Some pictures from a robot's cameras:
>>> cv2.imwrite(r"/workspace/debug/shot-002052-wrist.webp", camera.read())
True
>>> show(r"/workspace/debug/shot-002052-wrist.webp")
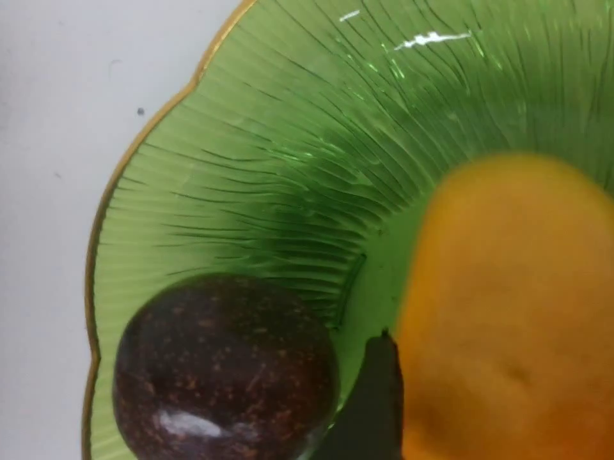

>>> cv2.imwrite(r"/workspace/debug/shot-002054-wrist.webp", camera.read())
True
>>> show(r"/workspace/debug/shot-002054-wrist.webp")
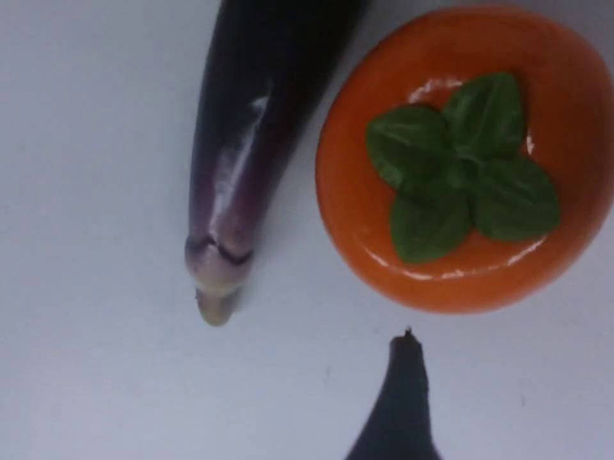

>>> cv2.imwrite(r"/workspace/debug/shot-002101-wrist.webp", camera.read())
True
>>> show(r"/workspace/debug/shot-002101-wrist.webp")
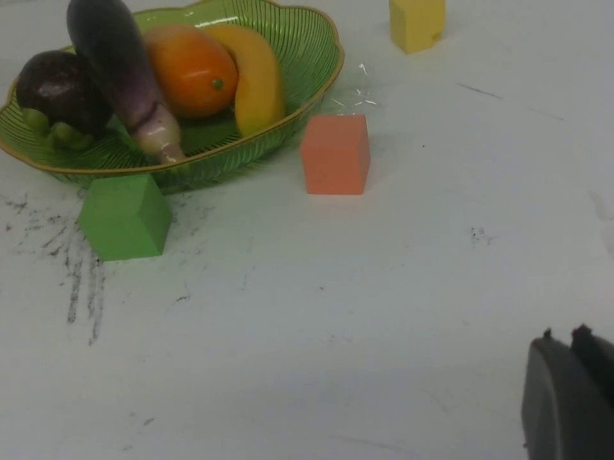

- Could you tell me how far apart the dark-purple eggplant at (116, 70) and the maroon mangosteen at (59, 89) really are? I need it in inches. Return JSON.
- {"estimate_in": 2.2}
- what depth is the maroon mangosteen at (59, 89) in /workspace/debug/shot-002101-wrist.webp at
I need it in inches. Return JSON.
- {"estimate_in": 15.9}
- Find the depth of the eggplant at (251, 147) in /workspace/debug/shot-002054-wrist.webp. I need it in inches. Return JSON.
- {"estimate_in": 7.7}
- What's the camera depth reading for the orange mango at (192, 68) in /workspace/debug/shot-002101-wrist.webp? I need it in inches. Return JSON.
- {"estimate_in": 15.8}
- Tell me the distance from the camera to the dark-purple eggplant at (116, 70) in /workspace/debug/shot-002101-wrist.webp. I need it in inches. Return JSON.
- {"estimate_in": 14.6}
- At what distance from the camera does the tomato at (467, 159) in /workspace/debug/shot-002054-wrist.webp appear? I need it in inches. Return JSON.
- {"estimate_in": 5.9}
